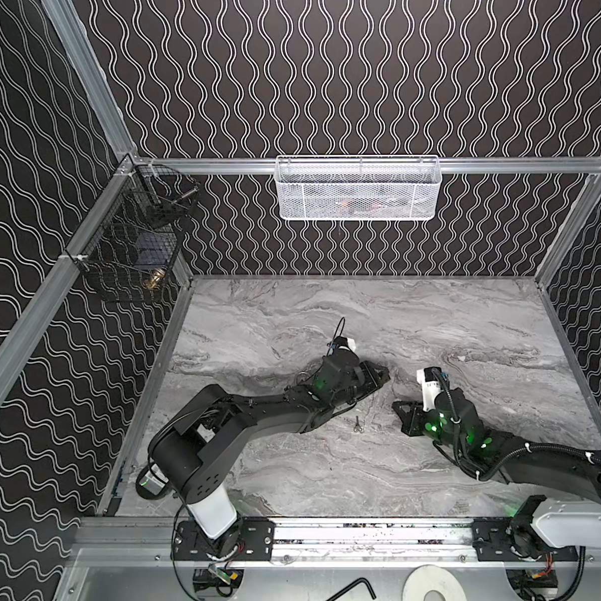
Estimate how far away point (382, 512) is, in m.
0.798
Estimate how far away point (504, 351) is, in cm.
105.5
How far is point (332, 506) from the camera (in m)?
0.803
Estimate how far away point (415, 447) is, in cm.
88.5
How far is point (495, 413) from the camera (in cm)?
93.5
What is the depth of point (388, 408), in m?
0.943
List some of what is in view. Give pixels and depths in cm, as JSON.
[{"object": "black allen key", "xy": [363, 580], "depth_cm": 71.4}, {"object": "white tape roll", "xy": [426, 578], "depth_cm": 71.4}]
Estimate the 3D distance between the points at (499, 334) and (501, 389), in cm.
18.2
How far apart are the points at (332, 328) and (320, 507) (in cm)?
47.9
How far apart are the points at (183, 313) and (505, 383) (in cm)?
95.4
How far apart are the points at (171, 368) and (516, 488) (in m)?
0.906
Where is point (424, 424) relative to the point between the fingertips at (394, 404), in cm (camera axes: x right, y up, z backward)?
4.8, -1.6, 10.7
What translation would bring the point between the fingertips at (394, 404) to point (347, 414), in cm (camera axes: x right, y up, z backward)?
-10.7, -4.1, -6.7
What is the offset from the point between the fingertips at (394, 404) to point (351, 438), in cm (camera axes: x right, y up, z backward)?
-9.8, -8.9, -3.2
